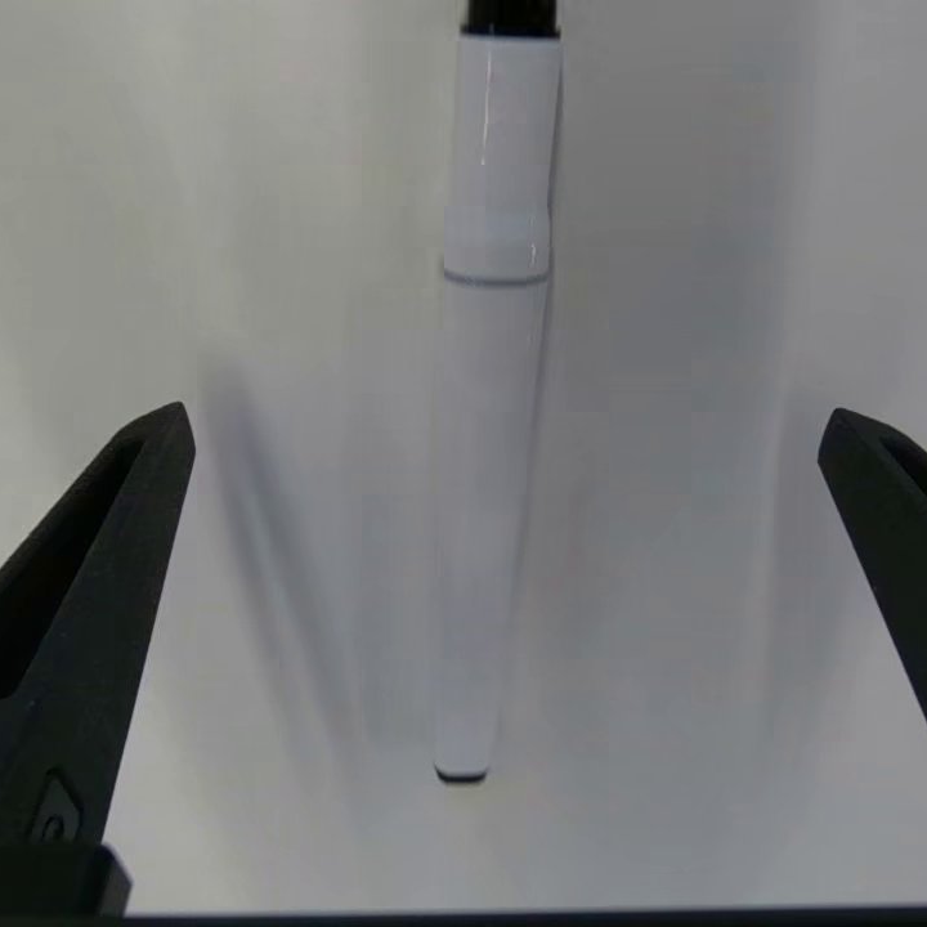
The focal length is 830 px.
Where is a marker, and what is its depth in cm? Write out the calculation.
Position in the image: (492, 515)
Edges: (441, 387), (539, 392)
Size in the image = sqrt((539 - 441)^2 + (392 - 387)^2) = 98 px
True size ≈ 1.7 cm
Depth = focal length * true size / size in the image = 830 * 1.7 / 98 = 14.4 cm
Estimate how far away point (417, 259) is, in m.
0.135
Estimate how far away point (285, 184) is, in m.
0.129
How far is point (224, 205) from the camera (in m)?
0.131
